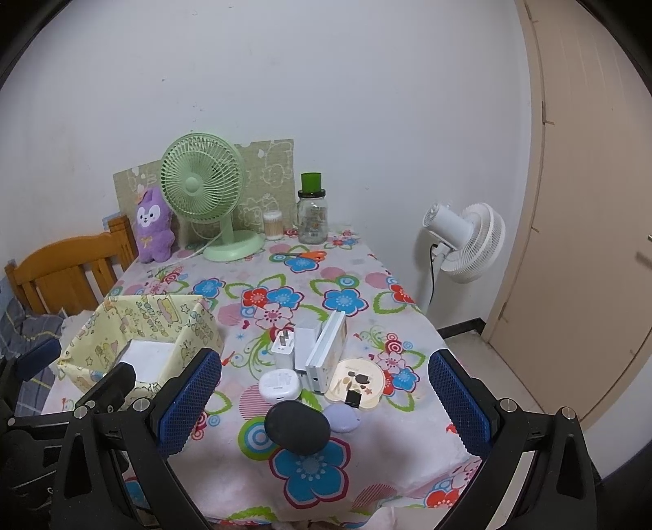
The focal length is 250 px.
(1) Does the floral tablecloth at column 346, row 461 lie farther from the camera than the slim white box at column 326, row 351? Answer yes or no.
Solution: No
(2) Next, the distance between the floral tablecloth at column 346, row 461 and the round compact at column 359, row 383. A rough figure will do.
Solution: Approx. 4 inches
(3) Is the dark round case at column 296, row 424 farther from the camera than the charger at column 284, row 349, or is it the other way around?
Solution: The charger
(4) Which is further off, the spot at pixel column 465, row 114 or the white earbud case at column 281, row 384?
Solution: The spot at pixel column 465, row 114
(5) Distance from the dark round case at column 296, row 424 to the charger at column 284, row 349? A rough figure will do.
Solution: Approx. 4 inches
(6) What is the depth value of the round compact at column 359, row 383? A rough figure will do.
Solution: Approx. 11 inches
